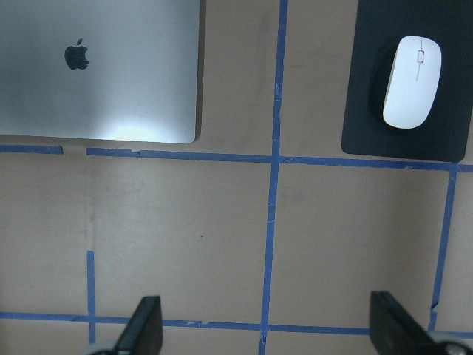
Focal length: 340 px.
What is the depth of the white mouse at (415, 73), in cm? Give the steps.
Real size: about 11.0 cm
Opposite edges: (403, 128), (423, 38)
Size in the image = sqrt((423 - 403)^2 + (128 - 38)^2) = 92 px
Depth = focal length * real size / size in the image = 340 * 11.0 / 92 = 40.7 cm
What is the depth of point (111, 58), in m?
0.431
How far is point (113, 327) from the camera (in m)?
0.493
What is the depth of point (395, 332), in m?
0.120
